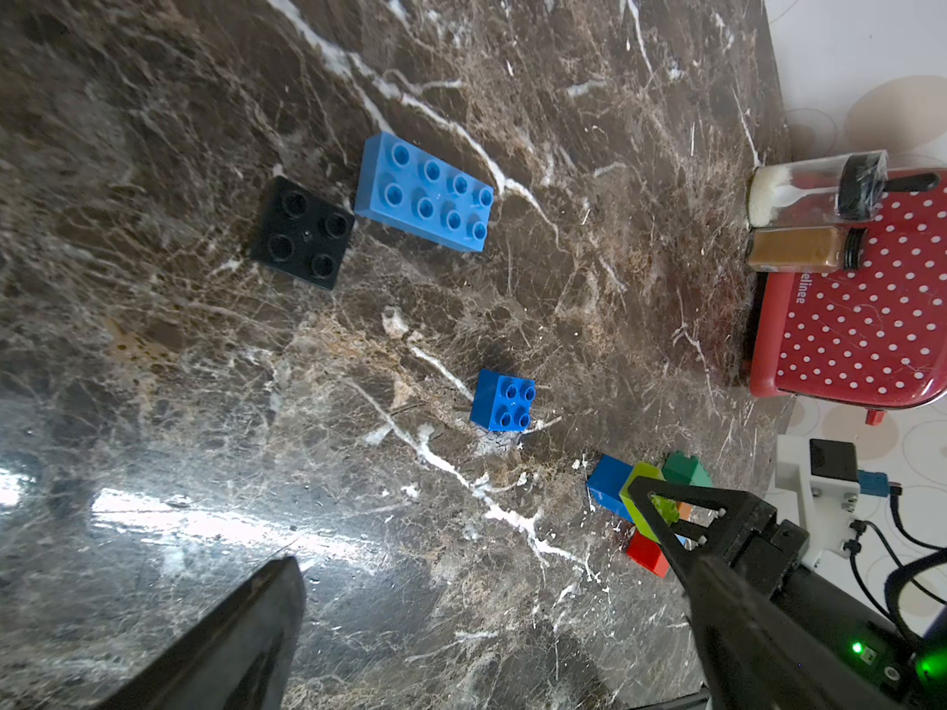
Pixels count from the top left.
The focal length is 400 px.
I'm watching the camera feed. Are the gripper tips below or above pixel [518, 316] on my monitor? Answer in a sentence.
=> In the picture, the gripper tips are below pixel [518, 316].
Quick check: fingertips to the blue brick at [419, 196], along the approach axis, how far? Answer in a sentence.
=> Along the tool axis, the blue brick at [419, 196] sits beyond the tool tip by 5.2 inches.
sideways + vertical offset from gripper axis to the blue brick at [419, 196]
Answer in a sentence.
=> You point straight at the blue brick at [419, 196] after moving 1.3 inches left and 2.6 inches up.
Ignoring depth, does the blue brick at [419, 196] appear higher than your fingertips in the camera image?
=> Yes.
